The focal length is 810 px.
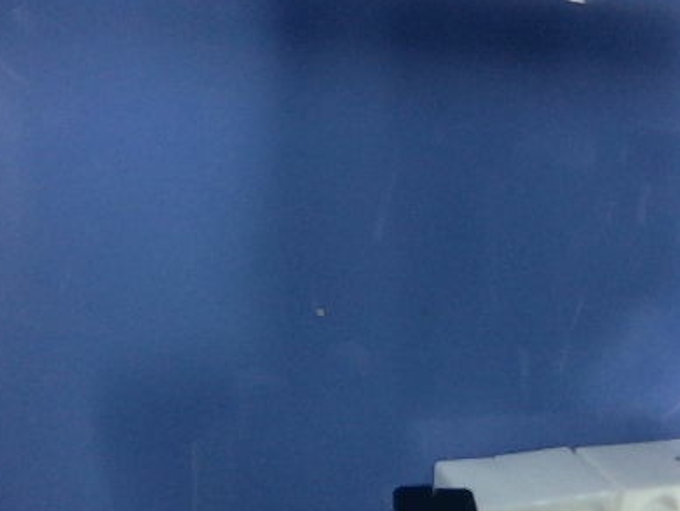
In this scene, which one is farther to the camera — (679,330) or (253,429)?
(679,330)

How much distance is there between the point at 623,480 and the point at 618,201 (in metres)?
0.058

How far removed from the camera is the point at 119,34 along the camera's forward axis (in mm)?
135

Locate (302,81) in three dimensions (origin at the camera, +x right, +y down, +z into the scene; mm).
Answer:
(-7, -31, 145)

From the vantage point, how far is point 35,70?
0.133 meters

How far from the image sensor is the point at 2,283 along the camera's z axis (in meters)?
0.139

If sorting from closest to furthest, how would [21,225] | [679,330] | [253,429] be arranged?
[21,225] → [253,429] → [679,330]

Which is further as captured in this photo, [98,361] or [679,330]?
[679,330]

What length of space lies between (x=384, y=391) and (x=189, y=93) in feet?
0.230

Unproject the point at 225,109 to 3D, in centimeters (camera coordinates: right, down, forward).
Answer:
(-2.0, -2.6, 14.2)

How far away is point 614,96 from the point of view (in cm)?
16.3

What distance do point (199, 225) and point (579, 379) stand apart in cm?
9.0

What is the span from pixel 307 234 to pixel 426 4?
1.88 inches

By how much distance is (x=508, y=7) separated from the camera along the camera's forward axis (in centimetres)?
15.2

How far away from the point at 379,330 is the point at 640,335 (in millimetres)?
62

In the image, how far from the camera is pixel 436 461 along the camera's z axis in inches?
6.78

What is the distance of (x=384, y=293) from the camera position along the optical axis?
15.9cm

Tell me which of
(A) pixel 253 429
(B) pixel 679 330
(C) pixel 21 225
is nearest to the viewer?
(C) pixel 21 225

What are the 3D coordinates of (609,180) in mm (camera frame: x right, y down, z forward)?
(56, -16, 167)

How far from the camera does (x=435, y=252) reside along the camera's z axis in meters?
0.160

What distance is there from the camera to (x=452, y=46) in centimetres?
15.1

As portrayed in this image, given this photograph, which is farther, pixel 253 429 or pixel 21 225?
pixel 253 429

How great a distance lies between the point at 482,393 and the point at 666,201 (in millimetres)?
58
